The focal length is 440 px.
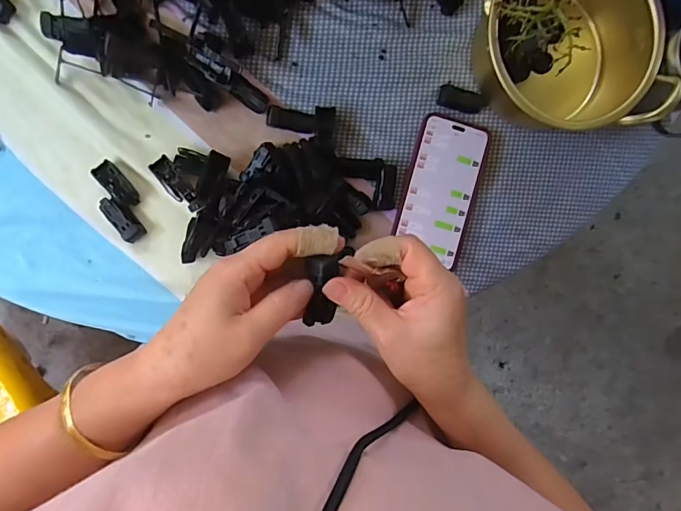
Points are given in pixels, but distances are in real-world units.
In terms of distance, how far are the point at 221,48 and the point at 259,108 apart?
69 millimetres

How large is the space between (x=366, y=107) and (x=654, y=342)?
1459 mm

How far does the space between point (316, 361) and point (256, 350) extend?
2.46 inches

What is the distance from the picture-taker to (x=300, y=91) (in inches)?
17.85

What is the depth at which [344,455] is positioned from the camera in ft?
0.72

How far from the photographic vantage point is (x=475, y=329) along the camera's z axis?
1.37 m

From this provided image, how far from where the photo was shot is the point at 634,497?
4.875 ft

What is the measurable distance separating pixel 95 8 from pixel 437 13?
33.7cm

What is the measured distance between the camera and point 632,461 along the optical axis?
4.932ft

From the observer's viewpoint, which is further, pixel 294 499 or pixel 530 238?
pixel 530 238

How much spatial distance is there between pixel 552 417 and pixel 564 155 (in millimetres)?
1186

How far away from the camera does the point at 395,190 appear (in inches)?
18.30

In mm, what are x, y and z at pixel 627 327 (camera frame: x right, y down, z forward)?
(939, 236, 1438)

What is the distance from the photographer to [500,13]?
0.40m

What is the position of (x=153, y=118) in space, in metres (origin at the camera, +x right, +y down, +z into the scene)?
(-0.185, -0.135, 0.435)

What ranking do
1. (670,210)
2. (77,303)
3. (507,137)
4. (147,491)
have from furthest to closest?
(670,210), (507,137), (77,303), (147,491)

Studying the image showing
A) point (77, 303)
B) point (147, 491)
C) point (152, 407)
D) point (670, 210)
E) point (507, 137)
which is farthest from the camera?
point (670, 210)

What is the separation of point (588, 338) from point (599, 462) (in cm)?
41.9

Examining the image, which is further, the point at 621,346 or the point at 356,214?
the point at 621,346

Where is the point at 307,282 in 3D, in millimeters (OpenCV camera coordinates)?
(-20, 17, 275)

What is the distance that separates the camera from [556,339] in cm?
137.8

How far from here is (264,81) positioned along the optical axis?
44.7 centimetres

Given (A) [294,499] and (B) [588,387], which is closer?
(A) [294,499]
